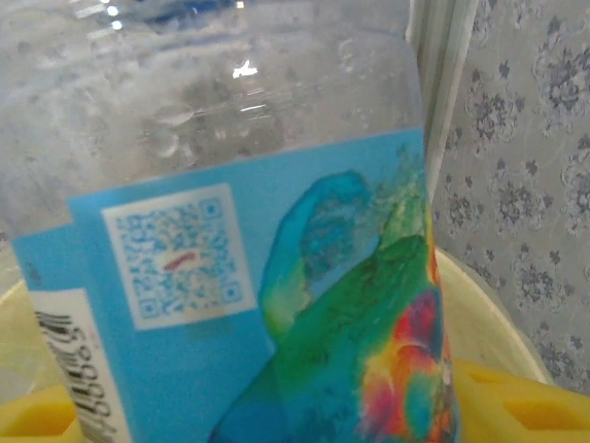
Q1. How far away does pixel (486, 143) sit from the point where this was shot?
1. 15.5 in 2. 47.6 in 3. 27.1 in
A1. 1

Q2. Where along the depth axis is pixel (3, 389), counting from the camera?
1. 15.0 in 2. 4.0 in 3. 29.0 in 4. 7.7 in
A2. 4

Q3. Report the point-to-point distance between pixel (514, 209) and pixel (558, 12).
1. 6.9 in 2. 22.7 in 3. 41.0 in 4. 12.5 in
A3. 1

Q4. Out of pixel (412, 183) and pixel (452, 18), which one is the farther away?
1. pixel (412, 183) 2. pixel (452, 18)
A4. 2

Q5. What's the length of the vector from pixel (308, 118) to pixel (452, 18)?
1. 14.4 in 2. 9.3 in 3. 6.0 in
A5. 1

